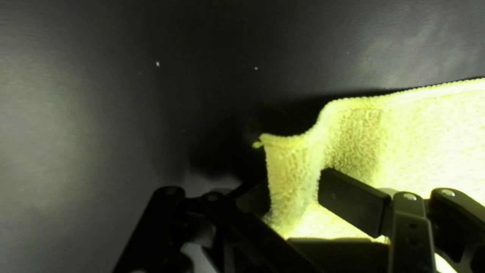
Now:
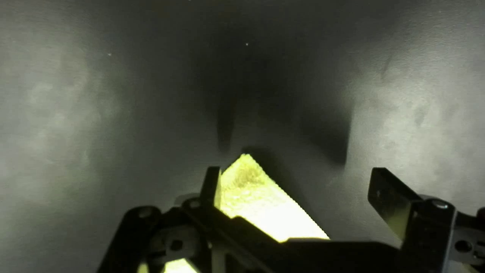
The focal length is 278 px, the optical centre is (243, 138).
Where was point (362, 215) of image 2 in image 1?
out of view
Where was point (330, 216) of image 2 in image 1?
out of view
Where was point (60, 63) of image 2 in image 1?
[409, 16]
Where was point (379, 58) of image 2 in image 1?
out of view
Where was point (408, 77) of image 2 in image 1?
out of view
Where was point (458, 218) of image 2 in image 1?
on the gripper
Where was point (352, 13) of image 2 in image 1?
out of view
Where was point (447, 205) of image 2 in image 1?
on the gripper
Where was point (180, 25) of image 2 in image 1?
out of view
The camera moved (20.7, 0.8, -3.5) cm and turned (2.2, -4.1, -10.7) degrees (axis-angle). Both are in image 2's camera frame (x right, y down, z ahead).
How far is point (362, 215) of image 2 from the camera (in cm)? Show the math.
Match in image 1: out of view, so can't triangulate
Depth by eye: about 19.2 cm
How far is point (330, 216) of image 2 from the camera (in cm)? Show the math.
Match in image 1: out of view, so can't triangulate
Depth by eye: about 19.3 cm
